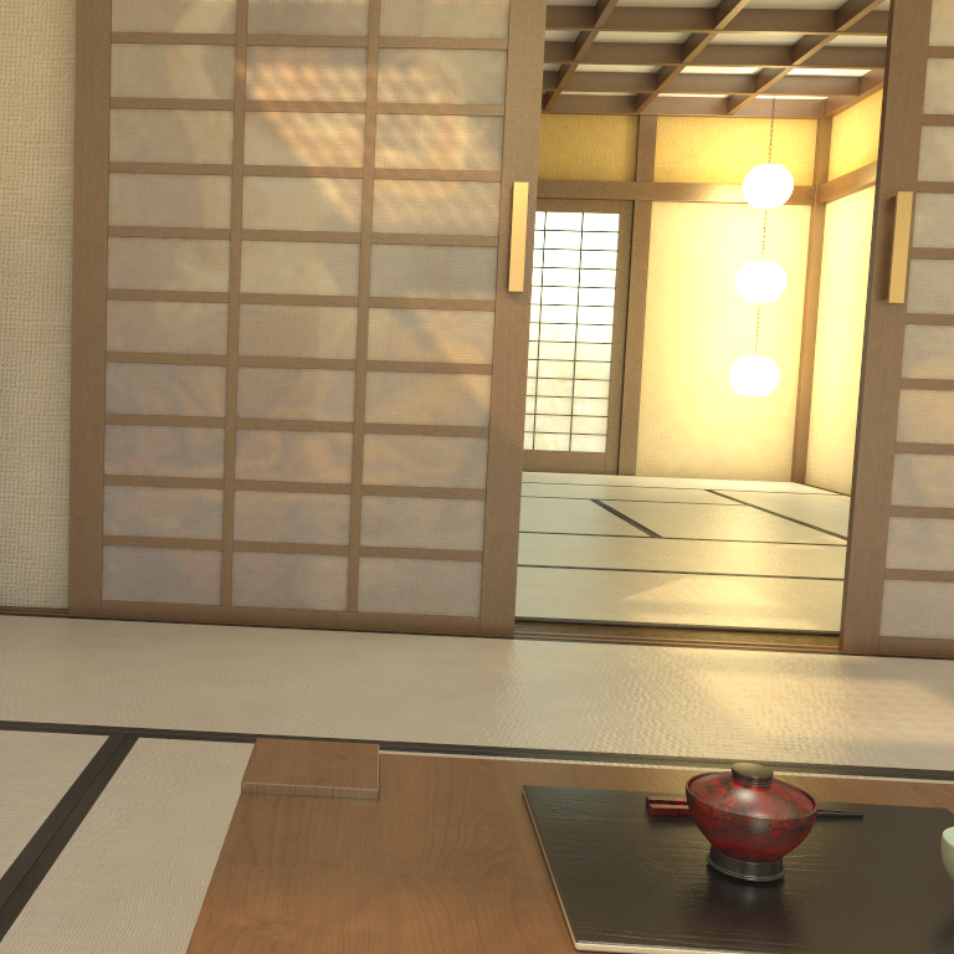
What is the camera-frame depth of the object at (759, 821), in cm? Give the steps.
Edges: (688, 812), (817, 812)
Real size parallel to the image plane ≈ 10.5 cm
Size in the image = 817 - 688 = 129 px
Focal length ≈ 1100 px
Depth = focal length · real size / size in the image = 1100 · 10.5 / 129 = 89.5 cm
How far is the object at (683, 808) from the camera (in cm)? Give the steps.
Edges: (647, 808), (862, 811)
Real size parallel to the image plane ≈ 20.1 cm
Size in the image = √((862 - 647)² + (811 - 808)²) = 215 px
Depth = focal length · real size / size in the image = 1100 · 20.1 / 215 = 102.8 cm
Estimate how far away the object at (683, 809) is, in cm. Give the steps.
Edges: (646, 805), (863, 817)
Real size parallel to the image plane ≈ 19.9 cm
Size in the image = √((863 - 646)² + (817 - 805)²) = 217 px
Depth = focal length · real size / size in the image = 1100 · 19.9 / 217 = 100.9 cm
